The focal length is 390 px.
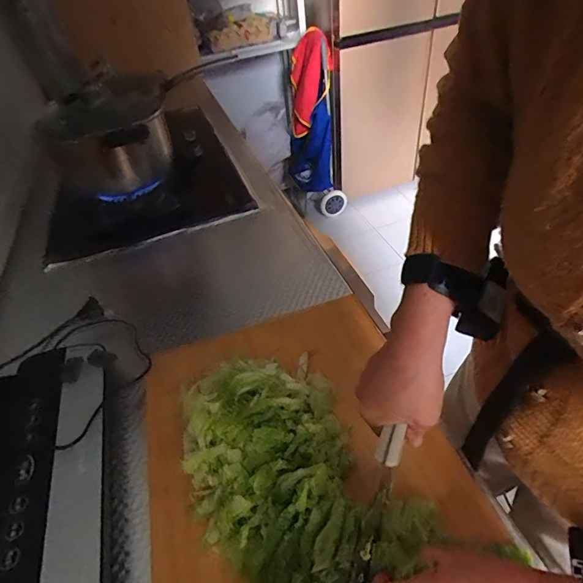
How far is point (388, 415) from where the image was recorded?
32.9cm

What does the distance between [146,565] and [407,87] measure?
190.6 cm

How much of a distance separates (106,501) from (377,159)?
1.779 metres

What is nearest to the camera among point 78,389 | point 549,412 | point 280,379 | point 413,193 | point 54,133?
point 549,412

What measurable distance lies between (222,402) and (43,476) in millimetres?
207

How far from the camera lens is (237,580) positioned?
347 mm

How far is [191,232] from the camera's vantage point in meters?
0.789

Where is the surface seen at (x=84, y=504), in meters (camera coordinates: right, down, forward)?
(-0.225, 0.231, 0.417)

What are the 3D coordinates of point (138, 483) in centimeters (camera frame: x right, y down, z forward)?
(-17.6, 22.1, 44.3)

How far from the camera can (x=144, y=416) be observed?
49.6 centimetres

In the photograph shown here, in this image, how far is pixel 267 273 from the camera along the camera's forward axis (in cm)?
87.6

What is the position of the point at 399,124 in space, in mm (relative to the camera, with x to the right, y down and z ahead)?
(508, -785, 1810)

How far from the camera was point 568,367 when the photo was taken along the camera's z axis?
0.247m

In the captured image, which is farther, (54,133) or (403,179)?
(403,179)

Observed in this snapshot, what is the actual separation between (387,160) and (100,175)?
1455 mm

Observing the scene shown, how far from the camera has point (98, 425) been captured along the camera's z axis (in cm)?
46.4

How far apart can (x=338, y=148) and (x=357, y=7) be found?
0.510 m

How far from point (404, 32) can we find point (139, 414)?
5.202 ft

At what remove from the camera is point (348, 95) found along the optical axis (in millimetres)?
1578

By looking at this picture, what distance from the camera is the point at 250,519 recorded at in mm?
349

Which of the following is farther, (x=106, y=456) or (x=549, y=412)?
(x=106, y=456)

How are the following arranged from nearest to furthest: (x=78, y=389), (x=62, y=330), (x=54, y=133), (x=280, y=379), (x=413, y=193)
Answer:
(x=280, y=379), (x=78, y=389), (x=62, y=330), (x=54, y=133), (x=413, y=193)

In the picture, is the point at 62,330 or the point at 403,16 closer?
the point at 62,330
